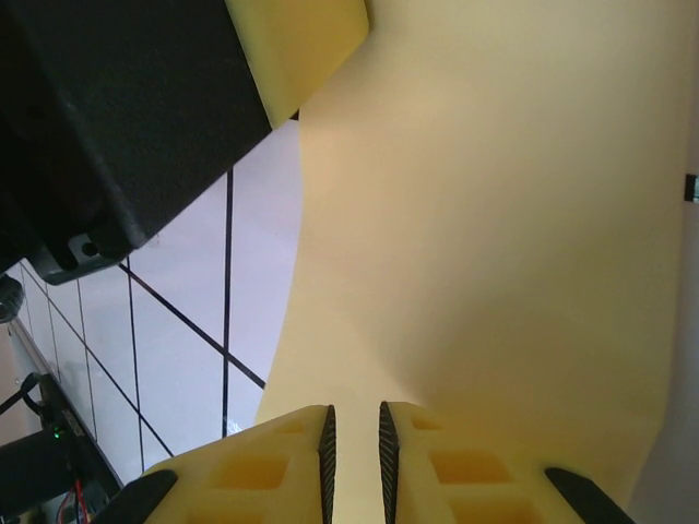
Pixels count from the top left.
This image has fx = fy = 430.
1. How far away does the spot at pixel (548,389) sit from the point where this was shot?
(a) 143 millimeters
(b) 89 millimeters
(b) 89 millimeters
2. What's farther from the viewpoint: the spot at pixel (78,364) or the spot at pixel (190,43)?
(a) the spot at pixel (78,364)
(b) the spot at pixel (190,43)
(a) the spot at pixel (78,364)
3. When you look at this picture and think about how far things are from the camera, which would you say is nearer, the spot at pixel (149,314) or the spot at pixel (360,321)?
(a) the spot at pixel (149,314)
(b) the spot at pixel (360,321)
(b) the spot at pixel (360,321)
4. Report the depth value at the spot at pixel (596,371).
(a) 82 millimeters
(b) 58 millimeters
(a) 82 millimeters
